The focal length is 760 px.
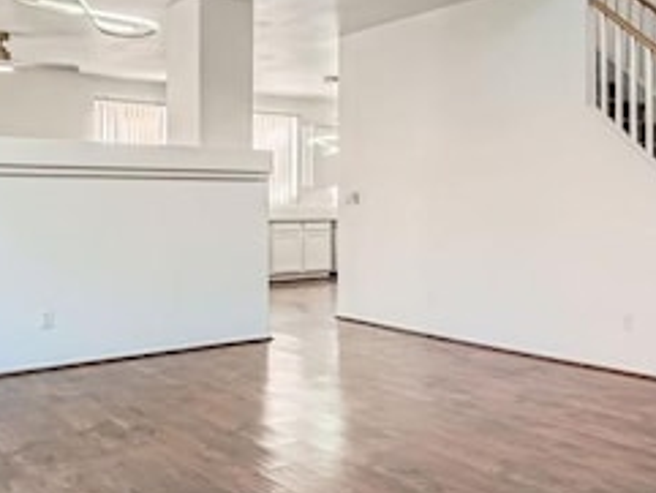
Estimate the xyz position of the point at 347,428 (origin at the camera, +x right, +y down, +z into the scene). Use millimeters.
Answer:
(144, 963, 4238)

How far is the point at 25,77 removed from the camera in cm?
1148

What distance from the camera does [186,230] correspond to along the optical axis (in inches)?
273

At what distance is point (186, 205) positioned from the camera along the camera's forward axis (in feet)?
22.7

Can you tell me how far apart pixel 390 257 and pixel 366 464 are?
3928 millimetres

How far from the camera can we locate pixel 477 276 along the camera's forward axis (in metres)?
6.40

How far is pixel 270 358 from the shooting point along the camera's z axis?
6.35m

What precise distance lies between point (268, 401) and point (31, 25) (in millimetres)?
5550

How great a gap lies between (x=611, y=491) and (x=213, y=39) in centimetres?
545

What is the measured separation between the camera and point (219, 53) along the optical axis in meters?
7.21

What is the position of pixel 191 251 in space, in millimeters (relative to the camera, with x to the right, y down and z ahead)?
(-1041, 25, 6957)

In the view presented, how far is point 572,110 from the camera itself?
17.7ft

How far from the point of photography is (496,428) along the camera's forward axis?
4.04 m

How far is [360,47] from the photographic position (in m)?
7.84

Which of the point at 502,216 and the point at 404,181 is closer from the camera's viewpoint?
the point at 502,216

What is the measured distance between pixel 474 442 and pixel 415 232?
11.4 ft

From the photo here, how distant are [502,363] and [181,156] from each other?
3.19 meters

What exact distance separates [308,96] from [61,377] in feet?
25.3

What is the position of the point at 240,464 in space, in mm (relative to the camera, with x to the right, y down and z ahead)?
(-345, 993, 3819)
